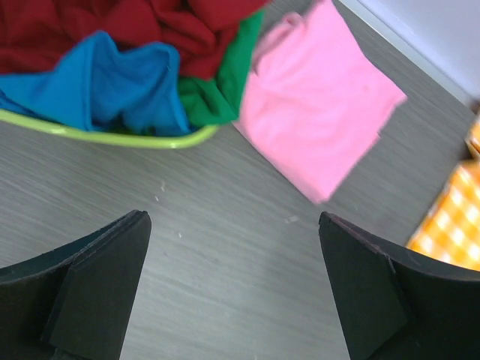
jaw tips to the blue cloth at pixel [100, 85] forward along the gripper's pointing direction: 5.8 in
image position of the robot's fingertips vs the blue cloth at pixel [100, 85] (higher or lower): lower
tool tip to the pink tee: 11.6 in
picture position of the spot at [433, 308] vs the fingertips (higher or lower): lower
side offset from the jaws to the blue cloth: 4.6 in left
